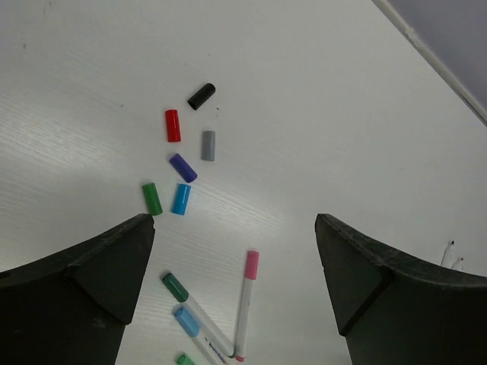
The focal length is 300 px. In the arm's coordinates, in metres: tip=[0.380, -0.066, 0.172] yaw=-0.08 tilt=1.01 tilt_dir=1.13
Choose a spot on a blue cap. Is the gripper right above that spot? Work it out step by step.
Blue cap: pixel (183, 317)
Spot straight below the gripper: (161, 208)
Offset right in the picture ≈ 0.023 m
Offset up in the picture ≈ -0.110 m
Picture right, in the arm's axes = (cos(yaw), sin(yaw)) = (cos(-0.08), sin(-0.08)) = (0.997, -0.080)
Picture up, in the arm's axes = (-sin(yaw), cos(yaw)) = (0.080, 0.997)
Move = offset right × picture right + offset up × picture up = 0.023 × (0.997, -0.080) + (-0.110) × (0.080, 0.997) = (0.014, -0.112) m
New position = tip + move = (0.380, -0.066) + (0.014, -0.112) = (0.394, -0.178) m
Distance to move = √(0.014² + (-0.112)²) = 0.113 m
Lined up (within 0.02 m)? 0.113 ≥ 0.02, so no
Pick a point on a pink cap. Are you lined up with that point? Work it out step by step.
Pink cap: pixel (253, 255)
Spot straight below the gripper: (161, 208)
Offset right in the picture ≈ 0.104 m
Offset up in the picture ≈ -0.056 m
Picture right, in the arm's axes = (cos(yaw), sin(yaw)) = (cos(-0.08), sin(-0.08)) = (0.997, -0.080)
Picture up, in the arm's axes = (-sin(yaw), cos(yaw)) = (0.080, 0.997)
Move = offset right × picture right + offset up × picture up = 0.104 × (0.997, -0.080) + (-0.056) × (0.080, 0.997) = (0.099, -0.064) m
New position = tip + move = (0.380, -0.066) + (0.099, -0.064) = (0.479, -0.130) m
Distance to move = √(0.099² + (-0.064)²) = 0.118 m
Lined up (within 0.02 m)? 0.118 ≥ 0.02, so no
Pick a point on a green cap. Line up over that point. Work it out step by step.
Green cap: pixel (170, 280)
Spot straight below the gripper: (161, 208)
Offset right in the picture ≈ 0.010 m
Offset up in the picture ≈ -0.071 m
Picture right, in the arm's axes = (cos(yaw), sin(yaw)) = (cos(-0.08), sin(-0.08)) = (0.997, -0.080)
Picture up, in the arm's axes = (-sin(yaw), cos(yaw)) = (0.080, 0.997)
Move = offset right × picture right + offset up × picture up = 0.010 × (0.997, -0.080) + (-0.071) × (0.080, 0.997) = (0.004, -0.072) m
New position = tip + move = (0.380, -0.066) + (0.004, -0.072) = (0.384, -0.138) m
Distance to move = √(0.004² + (-0.072)²) = 0.072 m
Already lined up (within 0.02 m)? 0.072 ≥ 0.02, so no
